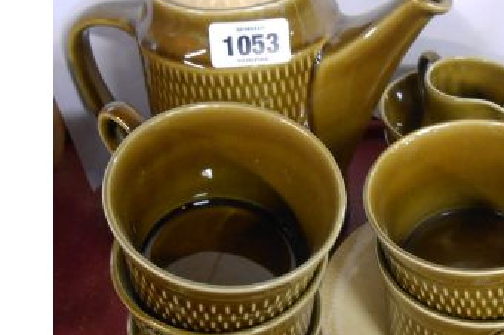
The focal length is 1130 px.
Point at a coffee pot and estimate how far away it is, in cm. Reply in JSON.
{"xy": [258, 36], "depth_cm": 60.2}
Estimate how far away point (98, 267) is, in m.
0.723
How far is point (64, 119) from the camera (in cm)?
75.6
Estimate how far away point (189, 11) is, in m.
0.599
